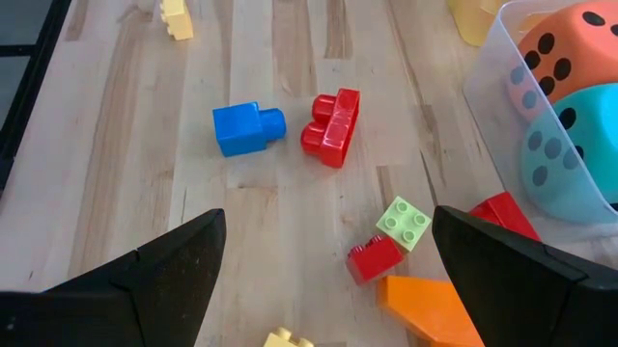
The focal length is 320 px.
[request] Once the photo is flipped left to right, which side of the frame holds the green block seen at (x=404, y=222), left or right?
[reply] left
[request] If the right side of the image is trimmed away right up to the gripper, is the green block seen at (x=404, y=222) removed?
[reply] yes
